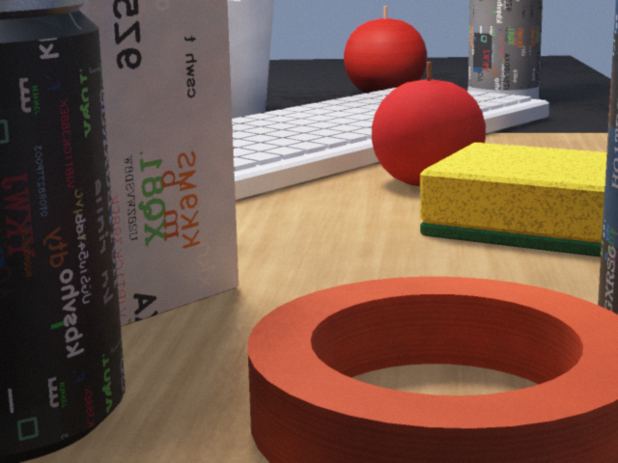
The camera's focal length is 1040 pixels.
**Question:** Does point (409,199) fall at a range of less than 90 centimetres from the camera? Yes or no?
**Answer:** Yes

**Question:** Does point (400,96) fall at a range of less than 30 centimetres from the camera? Yes or no?
**Answer:** No

**Question:** Does point (452,158) fall at a range of less than 70 centimetres from the camera? Yes or no?
**Answer:** Yes

**Question:** Does point (204,199) fall at a range of less than 56 centimetres from the camera? Yes or no?
**Answer:** Yes

**Question:** Does point (113,106) fall at a range of less than 71 centimetres from the camera? Yes or no?
**Answer:** Yes

